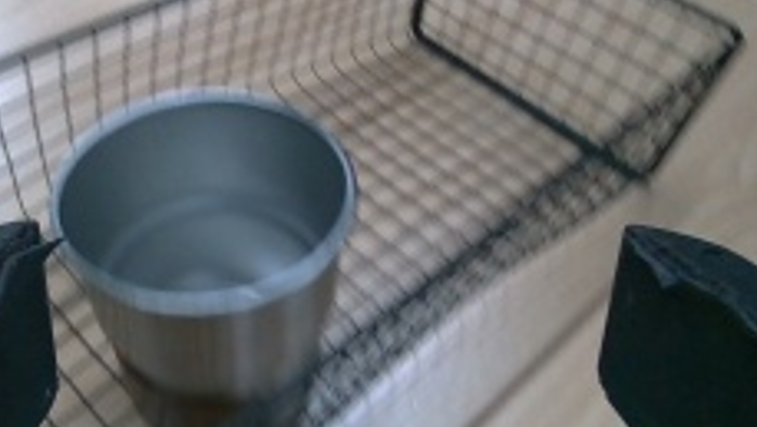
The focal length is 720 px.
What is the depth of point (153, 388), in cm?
20.7
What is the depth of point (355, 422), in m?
0.24
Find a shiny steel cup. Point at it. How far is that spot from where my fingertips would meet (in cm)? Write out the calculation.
Where the fingertips would meet: at (316, 244), depth: about 10.8 cm
Shiny steel cup: at (203, 203), depth: about 23.1 cm
Ahead = object depth - fingertip depth = 23.1 - 10.8 = 12.3 cm
Right of the fingertips: about -3.1 cm
Down from the fingertips: about -1.8 cm
Distance = sqrt(ahead^2 + right^2 + down^2) = sqrt(12.3^2 + (-3.1)^2 + (-1.8)^2) = 12.8 cm
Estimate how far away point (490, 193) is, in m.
0.31
